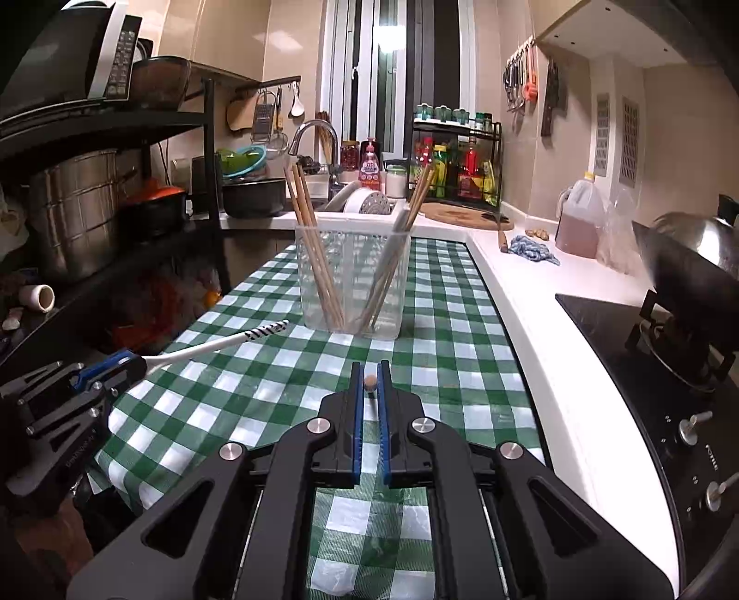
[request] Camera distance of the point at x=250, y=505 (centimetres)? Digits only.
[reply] 5.8
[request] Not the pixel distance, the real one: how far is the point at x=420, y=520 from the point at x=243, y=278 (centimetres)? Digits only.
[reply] 97.5
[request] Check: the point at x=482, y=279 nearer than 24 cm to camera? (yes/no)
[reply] no
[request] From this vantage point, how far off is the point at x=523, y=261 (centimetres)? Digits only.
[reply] 55.8
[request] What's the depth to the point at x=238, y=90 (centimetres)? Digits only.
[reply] 109.8
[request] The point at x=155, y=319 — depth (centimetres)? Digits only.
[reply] 70.3
